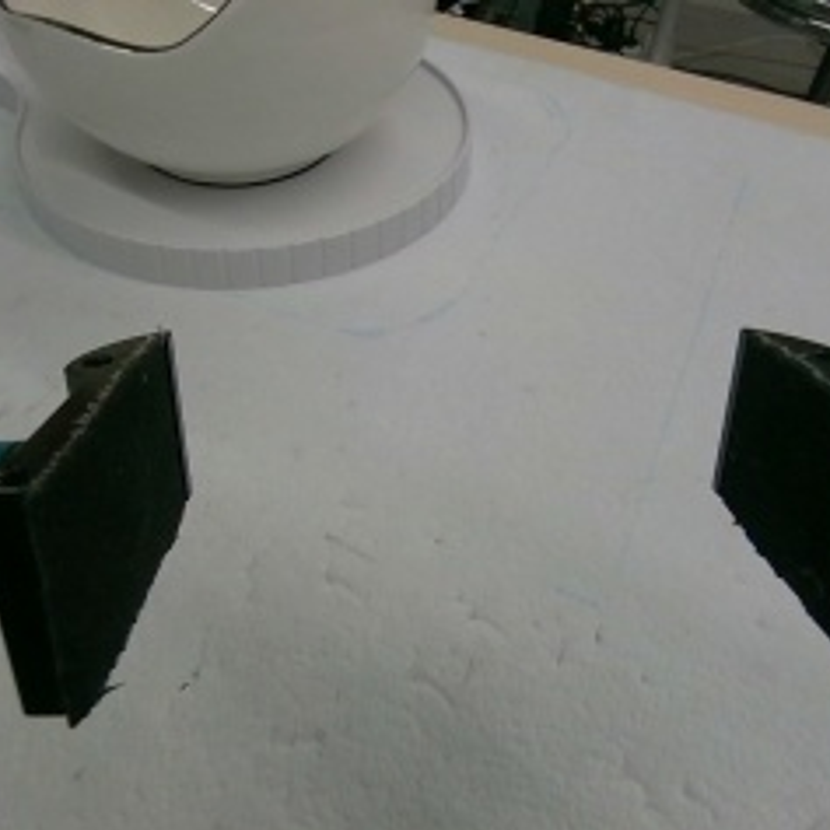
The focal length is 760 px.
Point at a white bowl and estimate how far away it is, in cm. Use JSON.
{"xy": [225, 89], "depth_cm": 20.2}
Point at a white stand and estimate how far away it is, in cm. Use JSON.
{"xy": [173, 232], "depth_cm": 23.7}
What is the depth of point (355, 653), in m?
0.163
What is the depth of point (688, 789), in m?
0.146
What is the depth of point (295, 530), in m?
0.182
